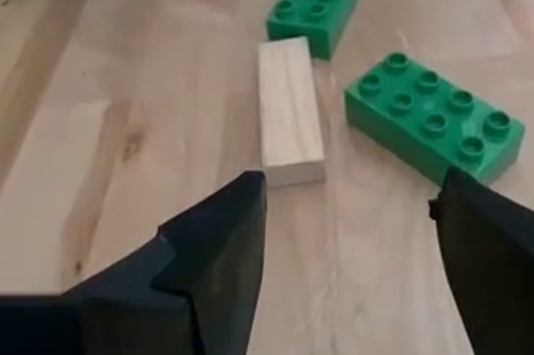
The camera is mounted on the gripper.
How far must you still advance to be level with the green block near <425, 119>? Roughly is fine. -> Around 0.08m
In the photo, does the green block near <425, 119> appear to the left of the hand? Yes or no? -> No
